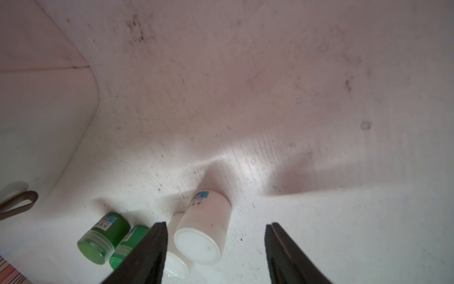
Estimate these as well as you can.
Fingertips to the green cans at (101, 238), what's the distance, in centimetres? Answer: 13.8
